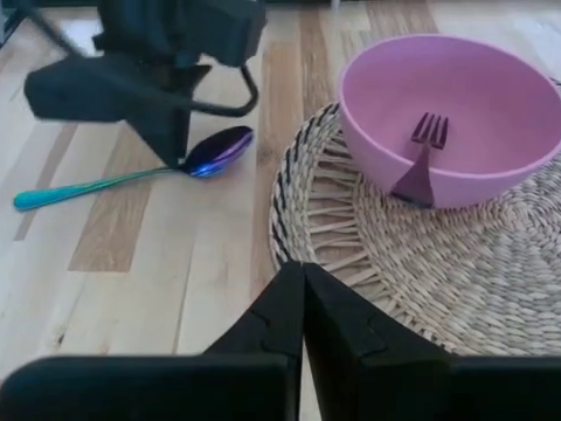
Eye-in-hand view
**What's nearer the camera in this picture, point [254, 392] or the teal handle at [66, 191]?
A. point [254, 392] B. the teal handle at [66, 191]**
A

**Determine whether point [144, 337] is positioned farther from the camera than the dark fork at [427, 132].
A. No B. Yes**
A

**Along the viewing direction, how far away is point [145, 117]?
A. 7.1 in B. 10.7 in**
B

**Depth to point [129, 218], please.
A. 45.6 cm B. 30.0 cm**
B

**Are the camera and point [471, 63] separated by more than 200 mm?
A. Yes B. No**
A

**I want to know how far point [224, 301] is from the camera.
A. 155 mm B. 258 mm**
B

